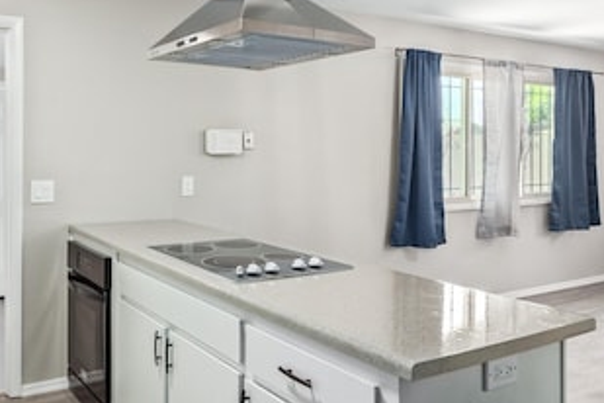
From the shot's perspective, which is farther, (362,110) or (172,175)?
(362,110)

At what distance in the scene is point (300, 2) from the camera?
91.4 inches

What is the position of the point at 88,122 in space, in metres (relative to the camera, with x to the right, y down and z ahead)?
(-1.24, -0.46, 3.22)

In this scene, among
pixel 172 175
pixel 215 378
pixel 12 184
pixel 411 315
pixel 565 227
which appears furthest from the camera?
pixel 565 227

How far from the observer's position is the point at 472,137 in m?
5.57

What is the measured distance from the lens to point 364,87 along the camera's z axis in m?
4.59

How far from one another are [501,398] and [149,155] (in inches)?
97.7

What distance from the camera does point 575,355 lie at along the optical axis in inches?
173

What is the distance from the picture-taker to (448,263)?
5.30 metres

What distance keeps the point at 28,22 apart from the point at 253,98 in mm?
1552

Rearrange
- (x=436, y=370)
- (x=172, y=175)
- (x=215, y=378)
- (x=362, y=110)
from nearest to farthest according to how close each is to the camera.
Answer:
(x=436, y=370)
(x=215, y=378)
(x=172, y=175)
(x=362, y=110)

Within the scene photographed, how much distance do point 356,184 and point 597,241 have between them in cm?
344

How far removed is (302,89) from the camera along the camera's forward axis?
4210mm

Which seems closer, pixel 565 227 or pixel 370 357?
pixel 370 357

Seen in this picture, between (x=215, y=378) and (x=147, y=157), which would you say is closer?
(x=215, y=378)

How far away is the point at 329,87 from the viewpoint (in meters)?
4.38

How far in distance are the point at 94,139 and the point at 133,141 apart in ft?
0.81

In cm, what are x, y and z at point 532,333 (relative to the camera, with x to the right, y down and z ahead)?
(54, 31, 156)

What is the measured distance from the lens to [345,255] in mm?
4578

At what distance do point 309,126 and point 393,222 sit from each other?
3.63 feet

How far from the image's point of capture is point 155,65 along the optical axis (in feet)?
11.3

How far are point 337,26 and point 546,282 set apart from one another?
4.76 m

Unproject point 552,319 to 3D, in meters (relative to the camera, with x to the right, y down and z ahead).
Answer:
(0.63, 0.29, 1.67)
